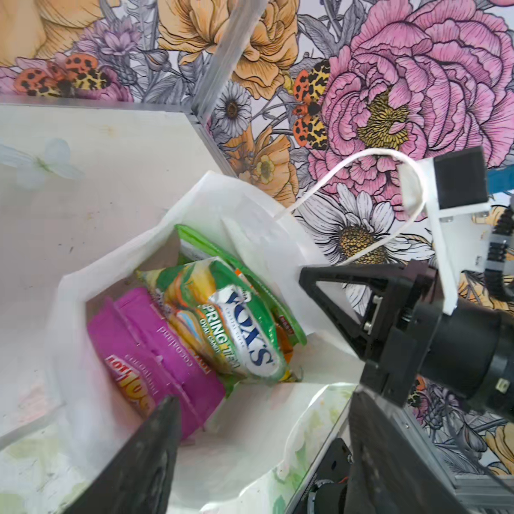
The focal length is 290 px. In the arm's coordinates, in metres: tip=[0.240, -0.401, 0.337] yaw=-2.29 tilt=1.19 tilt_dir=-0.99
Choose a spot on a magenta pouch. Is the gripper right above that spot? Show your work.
Magenta pouch: pixel (156, 368)
Where the gripper would land: (102, 459)
Error right in the image ≈ 0.003 m
Error up in the image ≈ 0.057 m
Image right, in the arm's axes = (cos(yaw), sin(yaw)) = (cos(-2.29), sin(-2.29)) = (-0.659, -0.752)
Image up, in the arm's axes = (-sin(yaw), cos(yaw)) = (0.752, -0.659)
Move = error right * image right + error up * image up = 0.003 * (-0.659, -0.752) + 0.057 * (0.752, -0.659) = (0.041, -0.040) m
New position = tip + move = (0.240, -0.401) + (0.041, -0.040) = (0.281, -0.441) m
Distance to move = sqrt(0.041^2 + (-0.040)^2) = 0.057 m
Lined up (within 0.02 m)? 0.057 >= 0.02, so no
